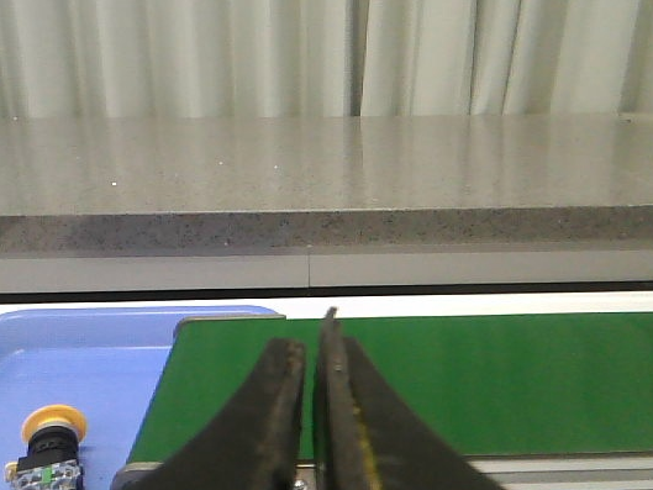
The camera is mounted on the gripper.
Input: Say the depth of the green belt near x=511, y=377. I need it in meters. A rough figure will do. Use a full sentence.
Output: From the lens, the green belt near x=511, y=377 is about 0.37 m away.
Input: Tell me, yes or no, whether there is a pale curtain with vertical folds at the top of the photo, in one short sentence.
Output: Yes, a pale curtain with vertical folds hangs across the top.
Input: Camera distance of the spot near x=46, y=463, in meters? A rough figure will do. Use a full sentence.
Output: In camera coordinates, the spot near x=46, y=463 has a depth of 0.35 m.
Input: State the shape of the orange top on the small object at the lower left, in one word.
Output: Round
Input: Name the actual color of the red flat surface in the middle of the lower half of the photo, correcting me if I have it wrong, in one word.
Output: Green
